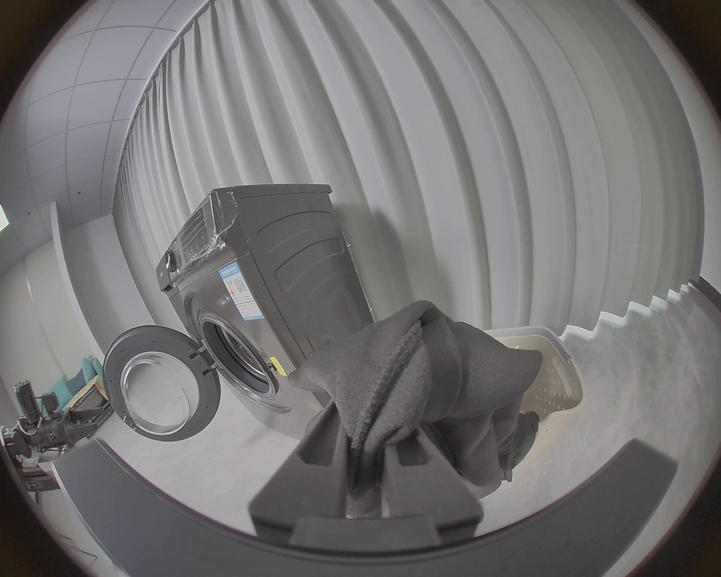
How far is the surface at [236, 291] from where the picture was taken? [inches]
Its depth is about 12.7in.

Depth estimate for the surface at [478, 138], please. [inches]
The depth is 19.5in.

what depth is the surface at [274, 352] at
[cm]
36.7cm.

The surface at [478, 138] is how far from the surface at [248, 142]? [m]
About 1.005m apart.

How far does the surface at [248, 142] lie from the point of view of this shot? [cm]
73.5cm, roughly.

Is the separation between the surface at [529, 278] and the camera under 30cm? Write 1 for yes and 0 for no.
0

